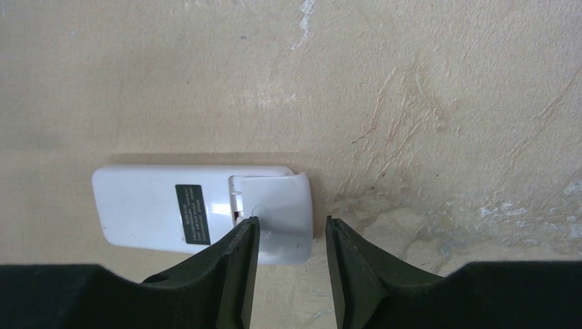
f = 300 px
measured depth of the point at (415,160) ... 15 centimetres
measured depth of the point at (130,186) ... 18 centimetres
measured depth of the point at (322,128) ... 16 centimetres
measured depth of the point at (246,159) ... 17 centimetres
